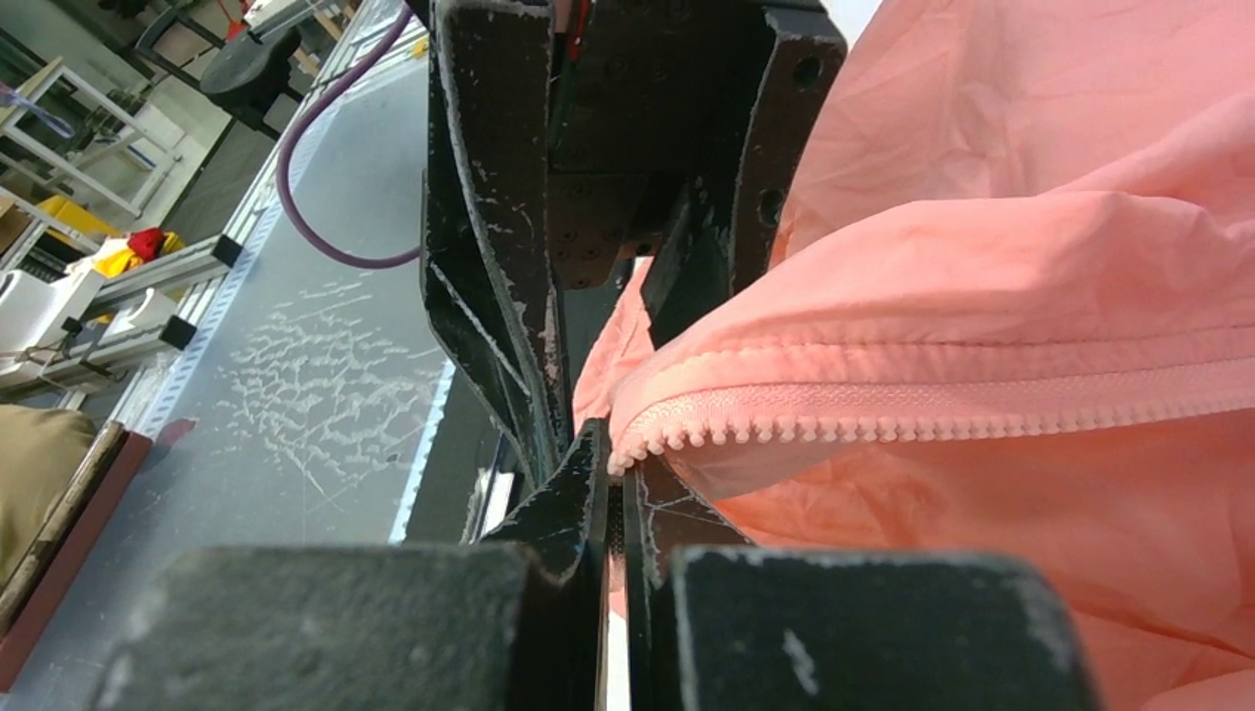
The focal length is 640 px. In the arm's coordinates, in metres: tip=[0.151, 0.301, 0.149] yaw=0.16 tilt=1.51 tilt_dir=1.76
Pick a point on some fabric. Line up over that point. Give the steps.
Fabric: at (970, 385)
Spot straight below the gripper: (775, 582)
Error right in the picture: about 0.072 m
Error up in the picture: about -0.013 m, ignoring height (the point only appears above the landing spot because of the viewpoint)
Picture right, in the arm's axes = (cos(yaw), sin(yaw)) = (cos(0.16), sin(0.16)) = (0.987, 0.159)
Picture up, in the arm's axes = (-sin(yaw), cos(yaw)) = (-0.159, 0.987)
Move = error right * picture right + error up * picture up = 0.072 * (0.987, 0.159) + (-0.013) * (-0.159, 0.987) = (0.073, -0.001) m
Goal = tip + move = (0.151, 0.301) + (0.073, -0.001) = (0.224, 0.300) m
Length of the move = sqrt(0.073^2 + (-0.001)^2) = 0.073 m
Lined up before moving (within 0.02 m)? 0.073 >= 0.02, so no
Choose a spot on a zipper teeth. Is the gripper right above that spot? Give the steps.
Zipper teeth: at (717, 430)
Spot straight below the gripper: (775, 582)
Error right in the picture: about 0.033 m, ignoring height (the point only appears left of the landing spot because of the viewpoint)
Error up in the picture: about -0.023 m, ignoring height (the point only appears above the landing spot because of the viewpoint)
Picture right, in the arm's axes = (cos(yaw), sin(yaw)) = (cos(0.16), sin(0.16)) = (0.987, 0.159)
Picture up, in the arm's axes = (-sin(yaw), cos(yaw)) = (-0.159, 0.987)
Move = error right * picture right + error up * picture up = 0.033 * (0.987, 0.159) + (-0.023) * (-0.159, 0.987) = (0.036, -0.017) m
Goal = tip + move = (0.151, 0.301) + (0.036, -0.017) = (0.187, 0.284) m
Length of the move = sqrt(0.036^2 + (-0.017)^2) = 0.040 m
Lined up (within 0.02 m)? 0.040 >= 0.02, so no
